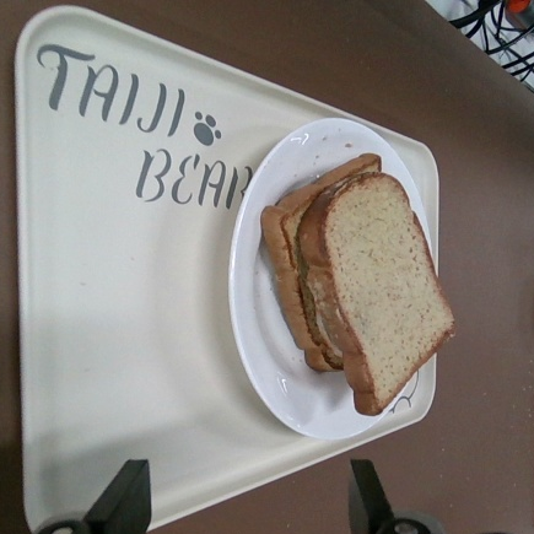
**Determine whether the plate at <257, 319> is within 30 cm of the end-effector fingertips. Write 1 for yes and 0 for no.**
1

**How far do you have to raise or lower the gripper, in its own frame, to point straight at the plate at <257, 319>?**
up: 3.5 cm

